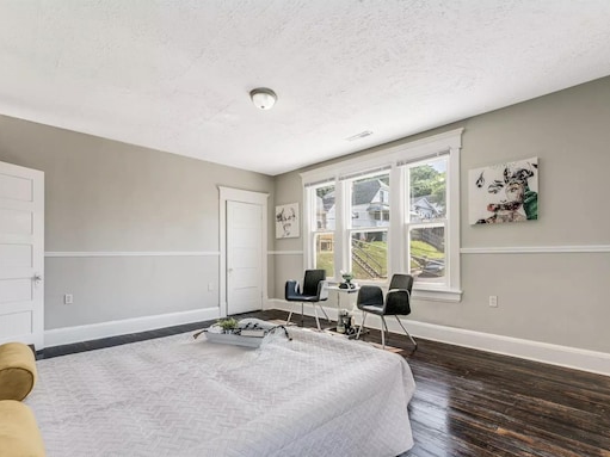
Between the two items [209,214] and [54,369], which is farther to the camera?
[209,214]

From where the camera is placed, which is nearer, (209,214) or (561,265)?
(561,265)

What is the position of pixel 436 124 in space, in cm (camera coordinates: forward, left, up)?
(381, -151, 119)

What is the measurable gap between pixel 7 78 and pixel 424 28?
128 inches

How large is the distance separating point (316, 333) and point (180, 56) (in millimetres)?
2177

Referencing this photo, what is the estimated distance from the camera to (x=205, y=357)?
1.69 meters

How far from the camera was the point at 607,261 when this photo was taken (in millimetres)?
2811

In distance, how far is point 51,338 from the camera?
3.65 metres

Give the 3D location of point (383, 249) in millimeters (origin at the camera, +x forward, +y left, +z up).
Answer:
(4534, -1076, -294)

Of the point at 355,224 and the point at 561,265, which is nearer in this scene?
the point at 561,265

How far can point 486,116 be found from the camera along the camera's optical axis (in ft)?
11.6

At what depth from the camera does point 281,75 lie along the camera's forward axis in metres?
2.70

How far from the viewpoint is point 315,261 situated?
5.44m

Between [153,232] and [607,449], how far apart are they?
4759 mm

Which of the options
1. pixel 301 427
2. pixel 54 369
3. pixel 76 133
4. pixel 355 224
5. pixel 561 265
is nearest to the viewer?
pixel 301 427

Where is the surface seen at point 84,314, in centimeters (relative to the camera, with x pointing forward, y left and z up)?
(389, 261, -102)

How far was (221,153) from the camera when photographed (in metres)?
4.77

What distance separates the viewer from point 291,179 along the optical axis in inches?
228

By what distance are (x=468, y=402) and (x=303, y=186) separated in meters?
3.94

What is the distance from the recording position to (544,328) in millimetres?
3084

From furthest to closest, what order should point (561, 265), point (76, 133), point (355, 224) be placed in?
point (355, 224), point (76, 133), point (561, 265)

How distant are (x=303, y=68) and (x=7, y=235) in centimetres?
316

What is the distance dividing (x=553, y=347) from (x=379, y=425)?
244cm
